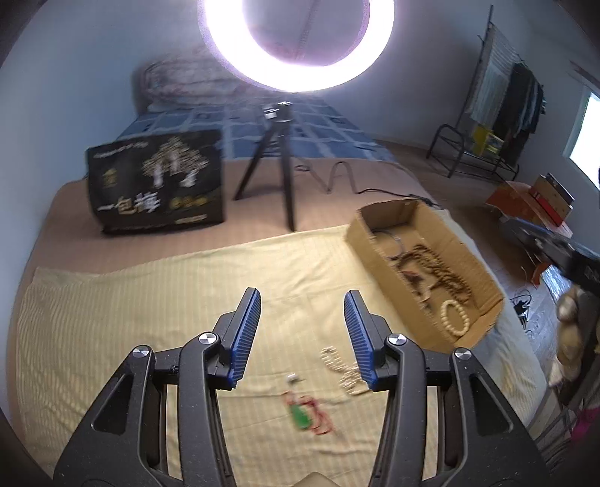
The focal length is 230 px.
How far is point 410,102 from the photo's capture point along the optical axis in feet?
5.225

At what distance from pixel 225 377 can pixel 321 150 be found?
66.7cm

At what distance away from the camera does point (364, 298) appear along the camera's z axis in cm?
30.3

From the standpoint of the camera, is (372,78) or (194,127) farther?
(372,78)

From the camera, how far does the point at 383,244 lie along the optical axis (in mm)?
376

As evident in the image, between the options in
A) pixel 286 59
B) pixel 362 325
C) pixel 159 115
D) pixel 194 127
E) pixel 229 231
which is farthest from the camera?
pixel 159 115

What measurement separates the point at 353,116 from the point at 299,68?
162.7 cm

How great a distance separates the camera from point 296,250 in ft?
1.138

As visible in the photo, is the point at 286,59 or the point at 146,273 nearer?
the point at 286,59

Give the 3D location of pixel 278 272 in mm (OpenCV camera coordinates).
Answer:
(-30, 49, 314)

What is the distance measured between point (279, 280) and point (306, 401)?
0.161 m

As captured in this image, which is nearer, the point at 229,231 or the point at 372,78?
the point at 229,231

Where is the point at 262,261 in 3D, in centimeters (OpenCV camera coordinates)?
(-5.3, 3.5, 32.2)

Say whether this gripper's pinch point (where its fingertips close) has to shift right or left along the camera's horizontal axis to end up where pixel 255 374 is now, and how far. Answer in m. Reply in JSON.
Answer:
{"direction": "left", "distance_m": 0.048}

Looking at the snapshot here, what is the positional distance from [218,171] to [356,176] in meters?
0.354

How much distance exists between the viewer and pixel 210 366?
67mm

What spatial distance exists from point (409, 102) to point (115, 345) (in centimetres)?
223.8

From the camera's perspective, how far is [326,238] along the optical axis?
37.4 centimetres

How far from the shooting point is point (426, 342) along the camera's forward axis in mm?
240

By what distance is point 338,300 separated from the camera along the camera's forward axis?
29.6cm

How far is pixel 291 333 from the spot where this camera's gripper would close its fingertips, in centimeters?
14.8

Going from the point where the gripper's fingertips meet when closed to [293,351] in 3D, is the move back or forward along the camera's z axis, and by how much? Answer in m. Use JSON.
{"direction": "forward", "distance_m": 0.109}

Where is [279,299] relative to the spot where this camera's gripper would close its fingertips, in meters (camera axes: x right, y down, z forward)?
(-0.027, 0.045, 0.155)

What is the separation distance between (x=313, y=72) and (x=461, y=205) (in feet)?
4.890

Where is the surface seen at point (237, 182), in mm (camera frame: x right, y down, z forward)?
(-129, -110, 455)

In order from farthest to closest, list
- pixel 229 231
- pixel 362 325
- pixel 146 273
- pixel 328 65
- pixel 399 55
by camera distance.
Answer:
pixel 399 55 > pixel 229 231 > pixel 146 273 > pixel 328 65 > pixel 362 325

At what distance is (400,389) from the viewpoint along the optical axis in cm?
5.2
